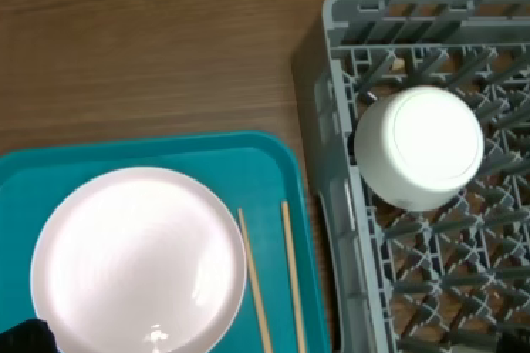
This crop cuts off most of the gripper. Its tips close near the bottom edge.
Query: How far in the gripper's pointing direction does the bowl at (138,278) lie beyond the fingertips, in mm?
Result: Around 271 mm
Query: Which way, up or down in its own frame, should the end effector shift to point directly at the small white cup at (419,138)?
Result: Down
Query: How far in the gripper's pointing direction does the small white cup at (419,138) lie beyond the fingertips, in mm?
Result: Around 305 mm
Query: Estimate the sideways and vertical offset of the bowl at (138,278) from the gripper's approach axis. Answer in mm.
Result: Left 127 mm and down 194 mm
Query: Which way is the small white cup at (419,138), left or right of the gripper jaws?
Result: Right
